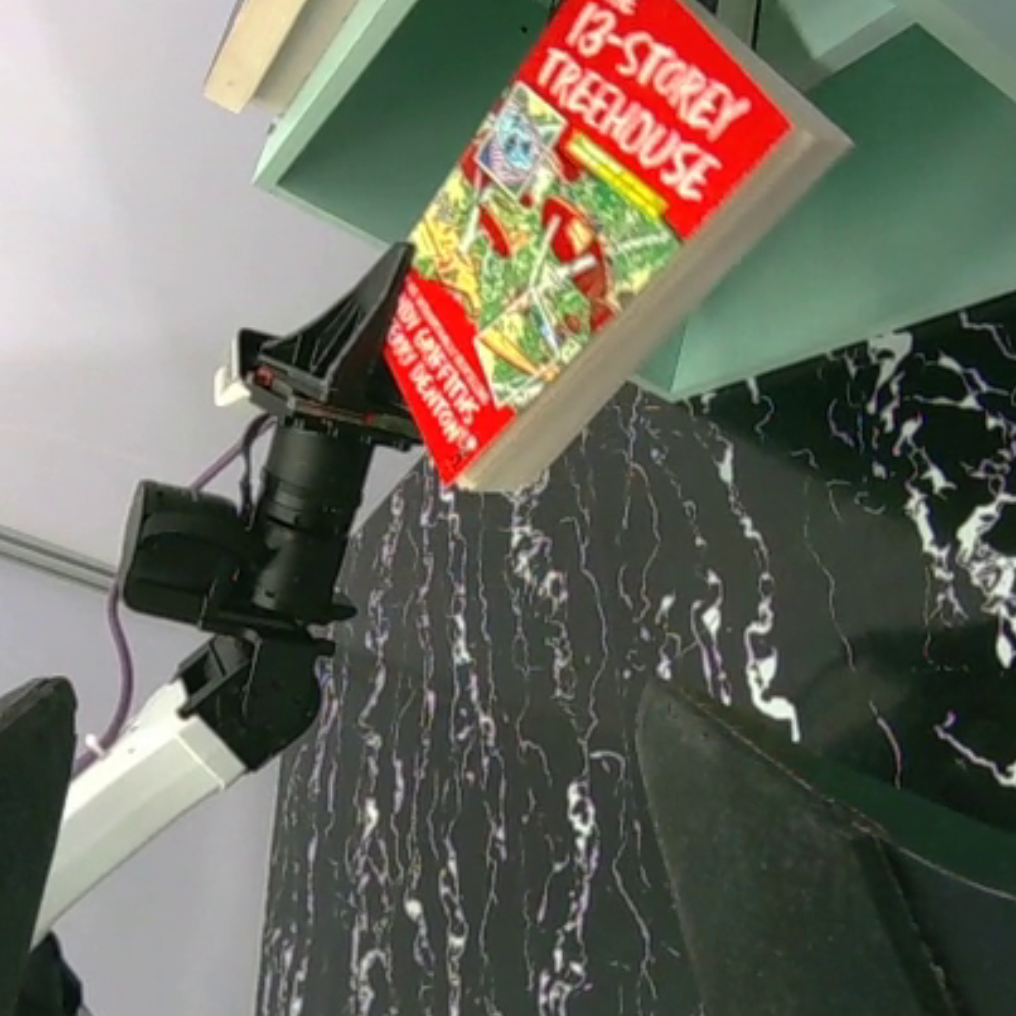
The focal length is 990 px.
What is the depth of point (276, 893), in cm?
108.7
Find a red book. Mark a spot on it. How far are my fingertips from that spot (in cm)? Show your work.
Where the fingertips would meet: pixel (356, 707), depth ≈ 14.9 cm
Red book: pixel (641, 150), depth ≈ 36.9 cm
Forward = object depth - fingertip depth = 36.9 - 14.9 = 22.0 cm
Right of the fingertips ≈ 10.5 cm
Down from the fingertips ≈ -18.0 cm
Straight-line distance = sqrt(forward^2 + right^2 + down^2) = sqrt(22.0^2 + 10.5^2 + (-18.0)^2) = 30.3 cm
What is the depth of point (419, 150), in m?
0.635
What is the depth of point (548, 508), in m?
0.849
